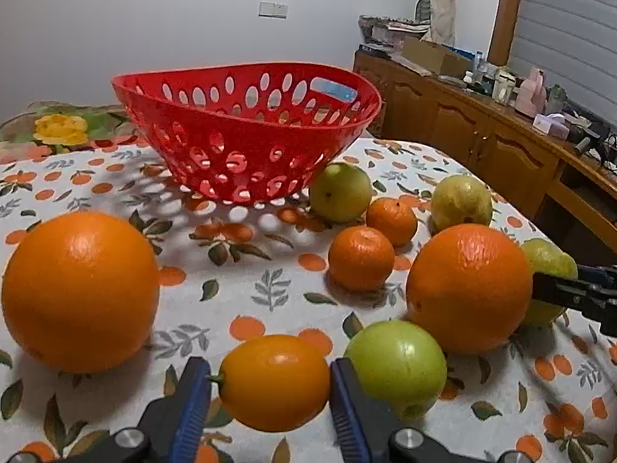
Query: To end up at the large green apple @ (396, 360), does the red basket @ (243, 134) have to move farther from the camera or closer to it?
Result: Closer.
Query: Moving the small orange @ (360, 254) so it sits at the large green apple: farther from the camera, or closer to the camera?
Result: Closer.
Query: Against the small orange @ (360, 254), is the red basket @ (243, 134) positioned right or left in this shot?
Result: Left.
